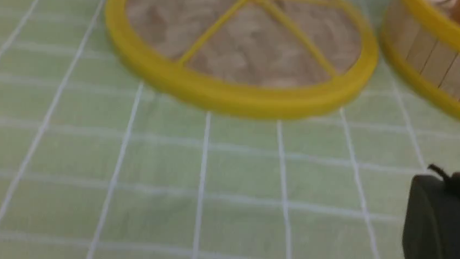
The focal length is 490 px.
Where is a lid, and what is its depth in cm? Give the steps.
Location: (234, 33)
Opposite edges: (106, 9), (374, 65)
Span in the image = √((374 - 106)² + (65 - 9)²) = 274 px
Actual span ≈ 20.9 cm
Depth = focal length · actual span / span in the image = 490 · 20.9 / 274 = 37.4 cm
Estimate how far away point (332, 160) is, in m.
0.314
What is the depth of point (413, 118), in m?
0.363
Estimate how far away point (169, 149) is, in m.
0.295
